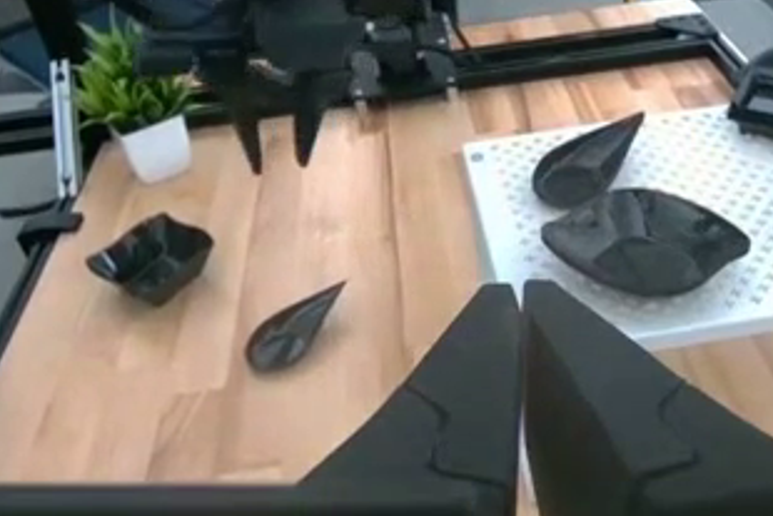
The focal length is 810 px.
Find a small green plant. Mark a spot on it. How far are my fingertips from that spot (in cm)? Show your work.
Where the fingertips would meet: pixel (522, 314), depth ≈ 10.9 cm
Small green plant: pixel (128, 100), depth ≈ 78.6 cm
Forward = object depth - fingertip depth = 78.6 - 10.9 = 67.7 cm
Right of the fingertips ≈ -31.7 cm
Down from the fingertips ≈ -9.1 cm
Straight-line distance = √(forward² + right² + down²) = √(67.7² + (-31.7)² + (-9.1)²) = 75.3 cm
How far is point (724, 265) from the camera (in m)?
0.426
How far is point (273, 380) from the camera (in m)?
0.604
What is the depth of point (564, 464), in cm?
8.0
